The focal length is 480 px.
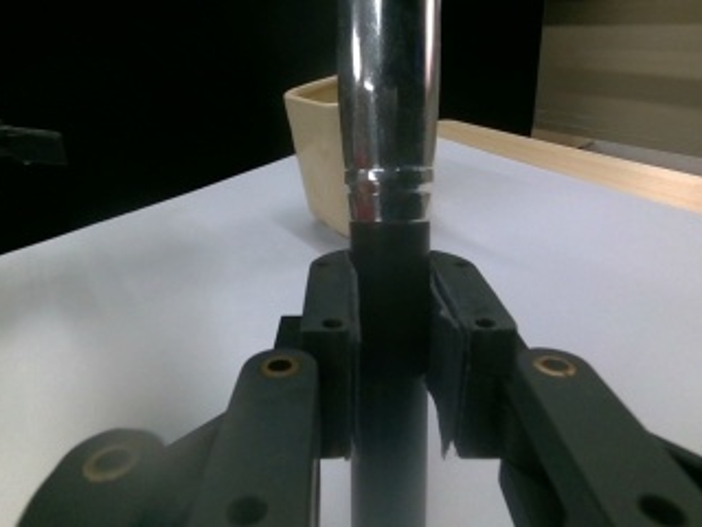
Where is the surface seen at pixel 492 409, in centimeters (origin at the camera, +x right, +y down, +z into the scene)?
(2.2, 2.2, 7.3)

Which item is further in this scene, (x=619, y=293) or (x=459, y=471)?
(x=619, y=293)

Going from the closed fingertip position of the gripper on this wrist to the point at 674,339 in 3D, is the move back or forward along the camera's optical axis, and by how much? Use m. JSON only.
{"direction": "forward", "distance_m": 0.125}

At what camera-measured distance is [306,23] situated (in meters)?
0.842

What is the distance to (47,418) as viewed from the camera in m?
0.264

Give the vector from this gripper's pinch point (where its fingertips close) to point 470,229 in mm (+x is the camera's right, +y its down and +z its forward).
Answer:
(82, -32, 246)

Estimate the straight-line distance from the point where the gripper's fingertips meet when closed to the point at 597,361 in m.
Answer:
0.172

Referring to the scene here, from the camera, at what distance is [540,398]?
0.061 metres

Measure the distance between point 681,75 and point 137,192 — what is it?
4.462 ft

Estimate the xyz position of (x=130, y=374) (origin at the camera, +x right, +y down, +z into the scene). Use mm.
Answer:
(-132, 66, 283)

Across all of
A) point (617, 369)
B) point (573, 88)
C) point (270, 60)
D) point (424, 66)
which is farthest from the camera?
point (573, 88)

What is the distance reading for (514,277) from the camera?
0.986 feet

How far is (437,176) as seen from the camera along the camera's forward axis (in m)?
0.449

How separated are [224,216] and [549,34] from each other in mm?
1449

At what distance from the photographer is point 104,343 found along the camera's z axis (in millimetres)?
314

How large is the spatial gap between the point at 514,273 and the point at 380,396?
243 millimetres

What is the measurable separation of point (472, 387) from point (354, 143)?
0.042 meters

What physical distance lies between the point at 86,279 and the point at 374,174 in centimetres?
38.8

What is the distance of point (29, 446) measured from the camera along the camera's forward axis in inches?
9.75

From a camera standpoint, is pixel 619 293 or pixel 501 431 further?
pixel 619 293

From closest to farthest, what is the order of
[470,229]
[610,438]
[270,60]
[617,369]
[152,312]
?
[610,438], [617,369], [152,312], [470,229], [270,60]

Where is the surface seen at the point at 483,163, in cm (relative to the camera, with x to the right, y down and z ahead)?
(12.7, -9.6, 45.8)

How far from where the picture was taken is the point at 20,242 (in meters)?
0.750

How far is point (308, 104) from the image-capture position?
0.325 m

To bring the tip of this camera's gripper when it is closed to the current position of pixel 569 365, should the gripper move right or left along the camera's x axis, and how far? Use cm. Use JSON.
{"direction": "right", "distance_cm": 2.4}

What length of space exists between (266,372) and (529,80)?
1365 millimetres
